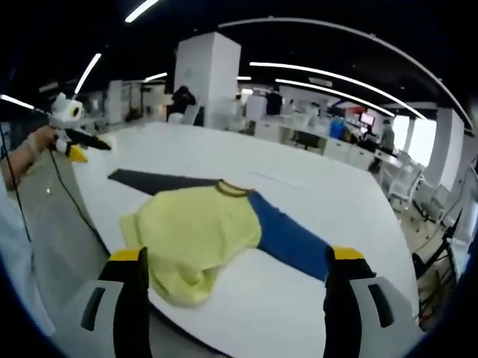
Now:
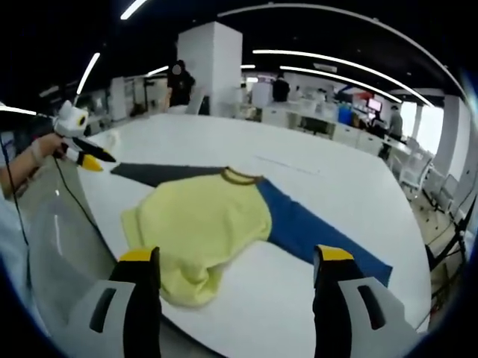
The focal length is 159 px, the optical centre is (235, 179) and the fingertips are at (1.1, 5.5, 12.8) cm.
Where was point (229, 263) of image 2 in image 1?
[223, 268]
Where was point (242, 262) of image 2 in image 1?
[235, 267]
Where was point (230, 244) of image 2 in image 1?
[223, 250]
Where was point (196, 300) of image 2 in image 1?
[193, 299]
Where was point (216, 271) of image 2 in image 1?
[211, 274]
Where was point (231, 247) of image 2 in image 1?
[225, 253]
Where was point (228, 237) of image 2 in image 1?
[221, 244]
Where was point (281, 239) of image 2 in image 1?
[271, 247]
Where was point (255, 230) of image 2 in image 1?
[246, 238]
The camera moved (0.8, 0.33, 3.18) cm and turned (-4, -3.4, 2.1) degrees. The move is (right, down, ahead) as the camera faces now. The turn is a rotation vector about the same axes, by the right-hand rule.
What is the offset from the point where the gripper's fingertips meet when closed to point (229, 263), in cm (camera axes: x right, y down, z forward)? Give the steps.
Match in image 1: (223, 268)
Lens distortion: too large to triangulate
Depth by eye ≈ 24.9 cm
Right of the camera ≈ -1.2 cm
Down from the camera ≈ 14.7 cm
From the fingertips = (right, down, depth) - fingertips = (-1.2, 14.7, 24.9) - (1.1, 5.5, 12.8) = (-2.3, 9.2, 12.1) cm
Between the fingers? no
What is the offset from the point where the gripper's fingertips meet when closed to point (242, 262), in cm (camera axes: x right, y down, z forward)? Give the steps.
Match in image 1: (235, 267)
Lens distortion: too large to triangulate
Depth by eye ≈ 25.2 cm
Right of the camera ≈ 1.1 cm
Down from the camera ≈ 14.5 cm
From the fingertips = (right, down, depth) - fingertips = (1.1, 14.5, 25.2) - (1.1, 5.5, 12.8) = (0.0, 9.0, 12.4) cm
Between the fingers? no
